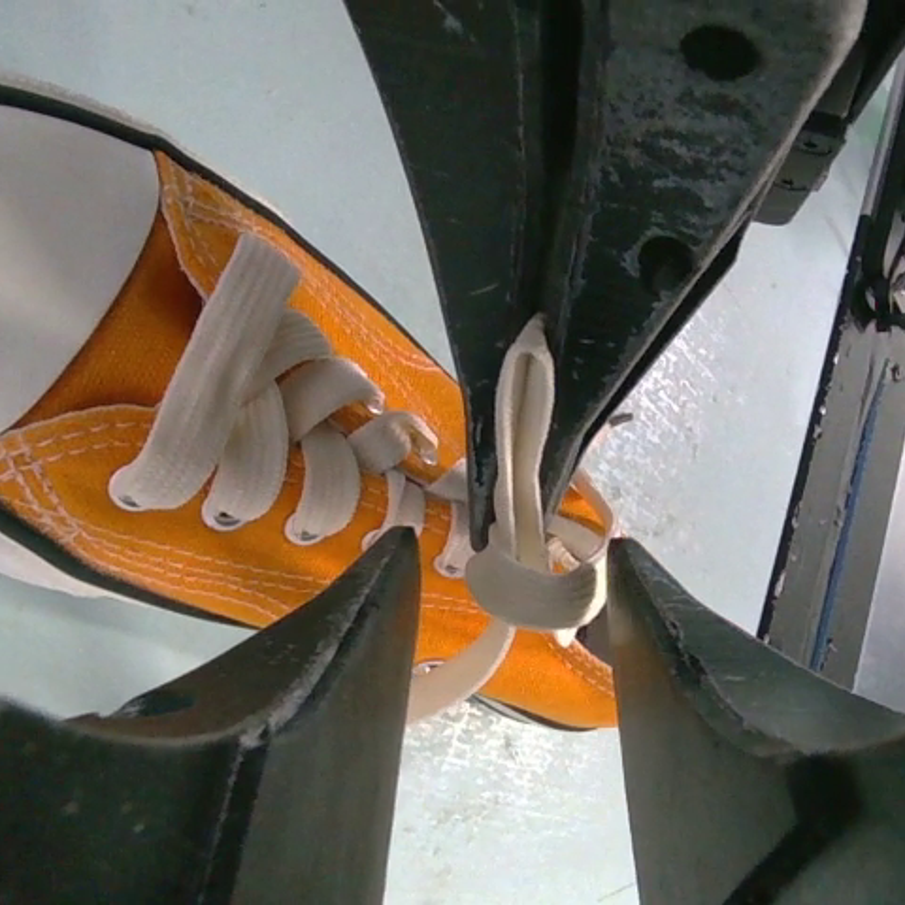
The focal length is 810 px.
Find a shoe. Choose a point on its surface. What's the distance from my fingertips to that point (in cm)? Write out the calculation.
Where the fingertips would meet: pixel (508, 551), depth ≈ 14.9 cm
Shoe: pixel (42, 338), depth ≈ 12.6 cm
Forward = object depth - fingertip depth = 12.6 - 14.9 = -2.3 cm
Right of the fingertips ≈ -7.3 cm
Down from the fingertips ≈ -3.6 cm
Total distance = sqrt(forward^2 + right^2 + down^2) = sqrt((-2.3)^2 + (-7.3)^2 + (-3.6)^2) = 8.5 cm
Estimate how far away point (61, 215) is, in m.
0.13
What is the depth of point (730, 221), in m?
0.09
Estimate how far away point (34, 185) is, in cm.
12.7
